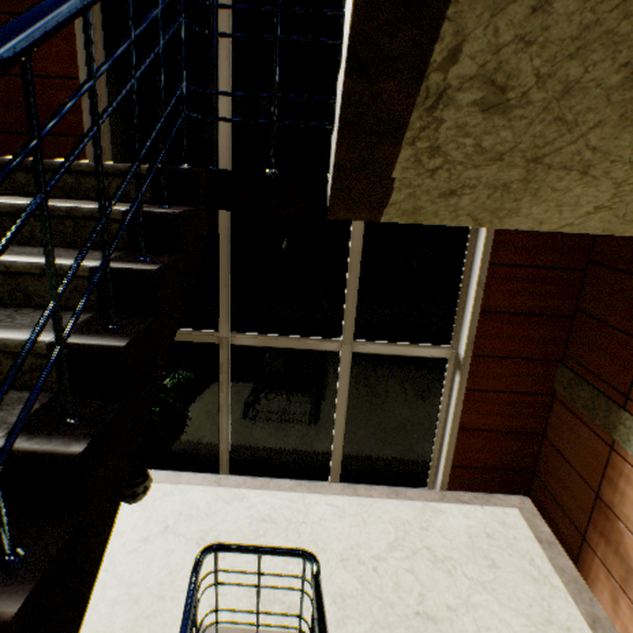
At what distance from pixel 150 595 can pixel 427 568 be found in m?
2.55

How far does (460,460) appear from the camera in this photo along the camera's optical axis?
5201 mm

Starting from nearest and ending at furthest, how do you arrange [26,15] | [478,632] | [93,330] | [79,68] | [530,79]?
[26,15]
[530,79]
[93,330]
[478,632]
[79,68]

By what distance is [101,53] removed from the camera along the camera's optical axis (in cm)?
408

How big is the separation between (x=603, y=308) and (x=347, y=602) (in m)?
3.55

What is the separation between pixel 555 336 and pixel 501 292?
0.79m

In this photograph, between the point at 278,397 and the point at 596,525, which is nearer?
the point at 596,525

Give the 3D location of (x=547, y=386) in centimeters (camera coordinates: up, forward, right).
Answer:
(-78, 492, 254)

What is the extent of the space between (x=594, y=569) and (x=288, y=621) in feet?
9.30

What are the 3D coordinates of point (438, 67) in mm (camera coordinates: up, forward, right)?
(686, 1224, 334)

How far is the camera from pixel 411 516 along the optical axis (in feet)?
15.9

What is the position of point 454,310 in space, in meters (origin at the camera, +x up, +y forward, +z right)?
(0.06, 4.85, 1.50)

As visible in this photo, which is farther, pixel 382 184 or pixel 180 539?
pixel 180 539

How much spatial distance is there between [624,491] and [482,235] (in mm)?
2575

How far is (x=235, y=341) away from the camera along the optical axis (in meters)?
4.94

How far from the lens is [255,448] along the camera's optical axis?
211 inches

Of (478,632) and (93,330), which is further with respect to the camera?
(478,632)

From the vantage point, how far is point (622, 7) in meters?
1.05

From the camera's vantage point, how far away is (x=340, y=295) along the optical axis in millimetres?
4794

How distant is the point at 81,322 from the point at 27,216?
574 mm

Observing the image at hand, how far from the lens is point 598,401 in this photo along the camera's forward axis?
4.16 m

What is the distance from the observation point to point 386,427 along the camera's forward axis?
528 centimetres

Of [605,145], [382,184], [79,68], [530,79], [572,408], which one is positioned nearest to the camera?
[530,79]
